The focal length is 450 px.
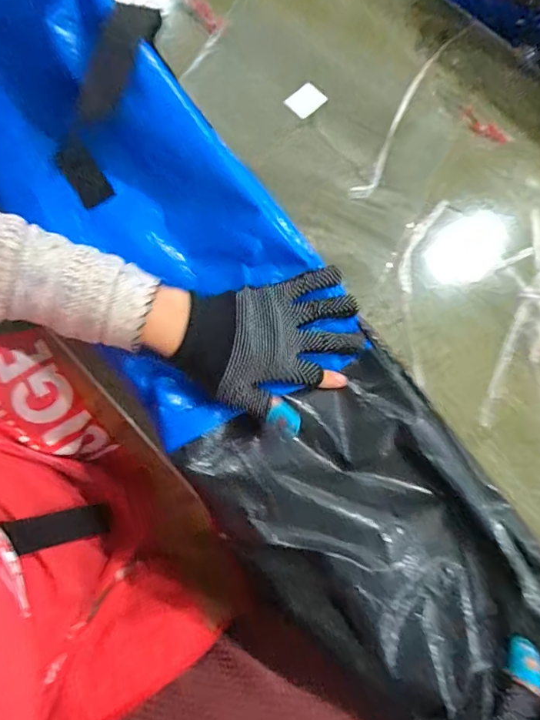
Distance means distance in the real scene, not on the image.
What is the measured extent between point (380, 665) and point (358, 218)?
385 mm

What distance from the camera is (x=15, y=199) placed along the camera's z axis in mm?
381

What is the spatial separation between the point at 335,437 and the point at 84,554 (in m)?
0.28

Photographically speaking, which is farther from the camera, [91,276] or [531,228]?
[531,228]

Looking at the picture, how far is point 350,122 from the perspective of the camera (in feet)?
1.60

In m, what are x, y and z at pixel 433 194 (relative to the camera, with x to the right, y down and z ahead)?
(0.167, -0.176, 0.481)

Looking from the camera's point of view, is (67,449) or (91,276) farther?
(67,449)

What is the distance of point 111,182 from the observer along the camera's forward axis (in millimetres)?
384

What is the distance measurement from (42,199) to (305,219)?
0.828ft

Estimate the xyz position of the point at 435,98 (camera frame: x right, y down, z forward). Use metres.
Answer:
(0.179, -0.293, 0.503)

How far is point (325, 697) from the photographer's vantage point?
374 millimetres

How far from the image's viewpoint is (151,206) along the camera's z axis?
0.39m

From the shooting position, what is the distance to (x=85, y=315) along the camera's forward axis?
0.32 meters

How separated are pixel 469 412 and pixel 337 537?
7.14 inches

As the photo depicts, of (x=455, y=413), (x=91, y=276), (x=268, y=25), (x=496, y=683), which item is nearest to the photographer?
(x=91, y=276)

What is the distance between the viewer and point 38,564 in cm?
40.4

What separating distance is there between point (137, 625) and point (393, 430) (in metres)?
0.30

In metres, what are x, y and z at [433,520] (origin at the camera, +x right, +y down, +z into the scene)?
(0.126, 0.125, 0.377)

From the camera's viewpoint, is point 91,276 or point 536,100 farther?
point 536,100

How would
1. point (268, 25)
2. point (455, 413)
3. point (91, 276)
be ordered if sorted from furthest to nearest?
1. point (268, 25)
2. point (455, 413)
3. point (91, 276)

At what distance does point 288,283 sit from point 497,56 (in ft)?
1.30

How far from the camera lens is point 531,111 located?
0.52 m

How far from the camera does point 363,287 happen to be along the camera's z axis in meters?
0.45
